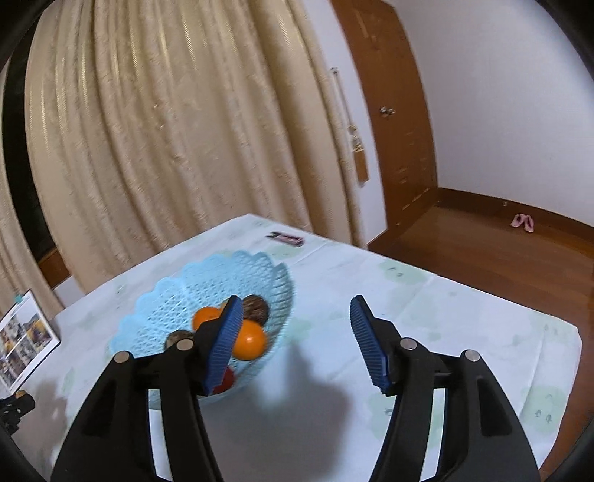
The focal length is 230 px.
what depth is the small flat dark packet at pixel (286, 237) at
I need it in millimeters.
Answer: 415 millimeters.
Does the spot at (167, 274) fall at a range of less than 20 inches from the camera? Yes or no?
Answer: Yes.
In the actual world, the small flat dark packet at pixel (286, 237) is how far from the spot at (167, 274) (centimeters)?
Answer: 25.3 centimeters.
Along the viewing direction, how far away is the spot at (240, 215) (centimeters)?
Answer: 87.1 centimeters.
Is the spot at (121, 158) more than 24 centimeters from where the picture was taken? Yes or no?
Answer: Yes.
